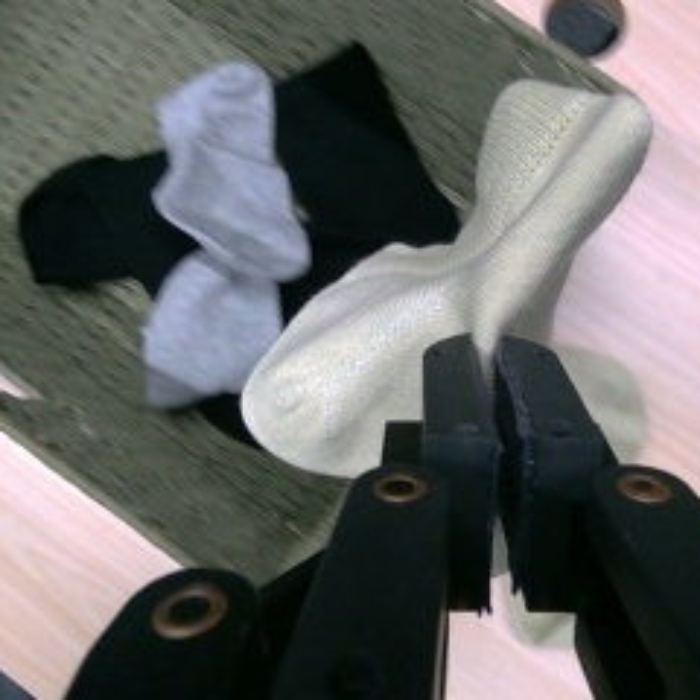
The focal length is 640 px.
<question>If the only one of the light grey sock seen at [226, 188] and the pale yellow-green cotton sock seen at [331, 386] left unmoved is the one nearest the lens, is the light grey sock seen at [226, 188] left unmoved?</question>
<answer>no</answer>
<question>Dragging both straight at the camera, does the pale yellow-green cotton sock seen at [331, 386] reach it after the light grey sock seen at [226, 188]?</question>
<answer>no</answer>
